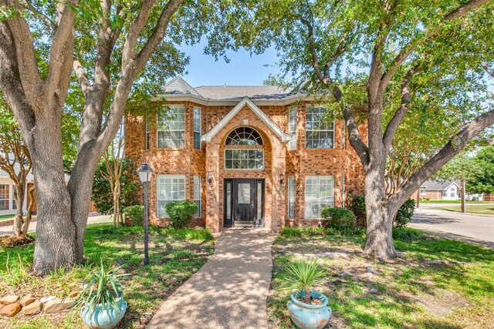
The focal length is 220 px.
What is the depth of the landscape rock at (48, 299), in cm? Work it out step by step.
Edge pixels: (40, 301), (55, 296)
True size ≈ 27.6 cm
Apparent size = √((55 - 40)² + (301 - 296)²) = 16 px
Distance from the camera = focal length × true size / apparent size = 220 × 27.6 / 16 = 379.5 cm
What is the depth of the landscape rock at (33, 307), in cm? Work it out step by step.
Edge pixels: (22, 313), (42, 304)
True size ≈ 37.4 cm
Apparent size = √((42 - 22)² + (313 - 304)²) = 22 px
Distance from the camera = focal length × true size / apparent size = 220 × 37.4 / 22 = 374.0 cm
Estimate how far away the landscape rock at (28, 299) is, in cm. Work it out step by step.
Edge pixels: (20, 304), (35, 296)
True size ≈ 28.3 cm
Apparent size = √((35 - 20)² + (304 - 296)²) = 17 px
Distance from the camera = focal length × true size / apparent size = 220 × 28.3 / 17 = 366.2 cm
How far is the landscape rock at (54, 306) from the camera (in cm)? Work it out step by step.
Edge pixels: (44, 305), (62, 305)
True size ≈ 30.9 cm
Apparent size = 62 - 44 = 18 px
Distance from the camera = focal length × true size / apparent size = 220 × 30.9 / 18 = 377.7 cm
